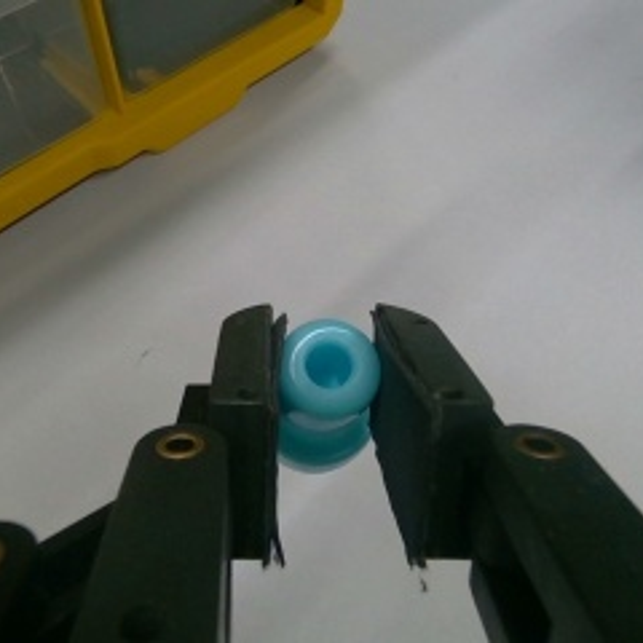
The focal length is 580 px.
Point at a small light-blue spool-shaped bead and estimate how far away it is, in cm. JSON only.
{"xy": [328, 392], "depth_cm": 9.1}
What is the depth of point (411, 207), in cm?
26.7
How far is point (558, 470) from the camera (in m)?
0.065
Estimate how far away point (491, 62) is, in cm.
31.8
